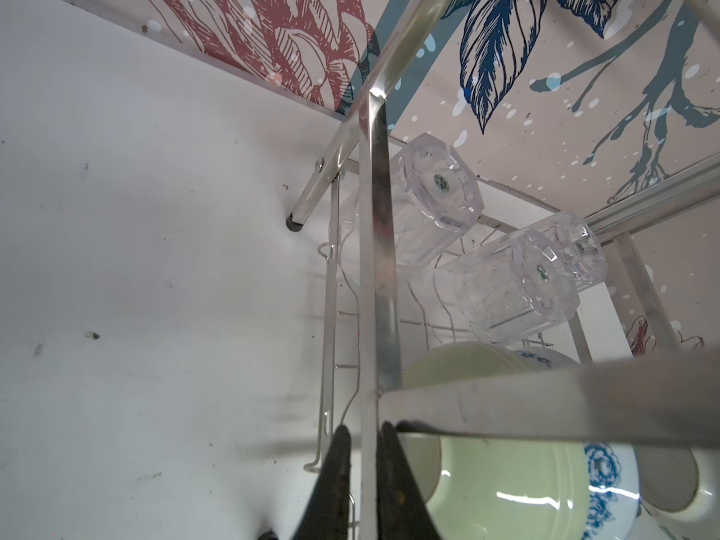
The camera is separated from the point at (425, 52) by 359 millimetres.
The point at (12, 363) has a depth from the camera of 169 millimetres.
The point at (166, 148) sits 253 millimetres from the camera.
Along the camera's viewing axis, the point at (526, 132) is 478 millimetres out.
The z-distance from the camera to the point at (182, 219) is 240 millimetres.
